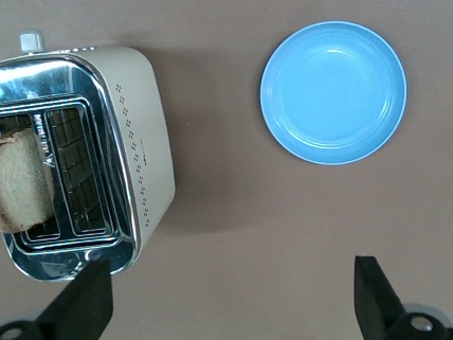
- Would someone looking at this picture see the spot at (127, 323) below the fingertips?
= yes
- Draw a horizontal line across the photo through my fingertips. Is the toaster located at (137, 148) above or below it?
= above
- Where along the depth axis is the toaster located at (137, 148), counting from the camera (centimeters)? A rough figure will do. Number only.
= 46
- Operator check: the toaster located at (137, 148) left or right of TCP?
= left
